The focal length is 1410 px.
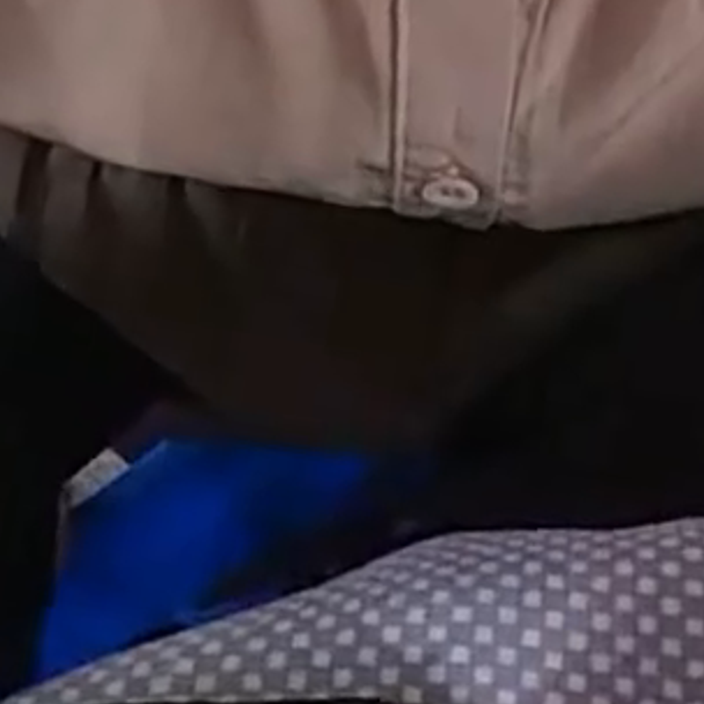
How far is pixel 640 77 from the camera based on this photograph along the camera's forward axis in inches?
10.67

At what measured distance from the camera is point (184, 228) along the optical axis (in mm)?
409

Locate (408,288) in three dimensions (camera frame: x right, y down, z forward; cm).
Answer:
(1.7, -1.9, 41.4)

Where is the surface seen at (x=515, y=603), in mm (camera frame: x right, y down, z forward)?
(28, 43, 243)

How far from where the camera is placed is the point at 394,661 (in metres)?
0.241

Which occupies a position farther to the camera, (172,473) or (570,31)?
(172,473)

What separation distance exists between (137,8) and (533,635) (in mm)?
146

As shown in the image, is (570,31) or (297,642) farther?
(570,31)

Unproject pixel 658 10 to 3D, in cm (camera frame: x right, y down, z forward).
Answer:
(5.8, -6.4, 26.1)

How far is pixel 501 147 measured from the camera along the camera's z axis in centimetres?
28.9

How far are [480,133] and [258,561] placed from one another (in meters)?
0.709

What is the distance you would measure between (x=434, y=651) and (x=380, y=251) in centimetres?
18.8

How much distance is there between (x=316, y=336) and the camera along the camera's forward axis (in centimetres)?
40.6

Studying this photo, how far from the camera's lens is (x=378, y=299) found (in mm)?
412

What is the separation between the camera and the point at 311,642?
24.6 centimetres

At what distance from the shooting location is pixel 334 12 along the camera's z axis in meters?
0.277

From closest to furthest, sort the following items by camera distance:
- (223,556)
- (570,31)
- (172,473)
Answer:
1. (570,31)
2. (172,473)
3. (223,556)

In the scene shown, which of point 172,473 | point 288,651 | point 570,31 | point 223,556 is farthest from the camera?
point 223,556

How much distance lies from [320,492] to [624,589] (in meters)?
0.711

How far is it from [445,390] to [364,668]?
0.185 meters

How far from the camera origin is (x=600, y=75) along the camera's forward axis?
0.898 feet

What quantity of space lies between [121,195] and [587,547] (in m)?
0.210

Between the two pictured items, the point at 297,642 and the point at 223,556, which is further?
the point at 223,556
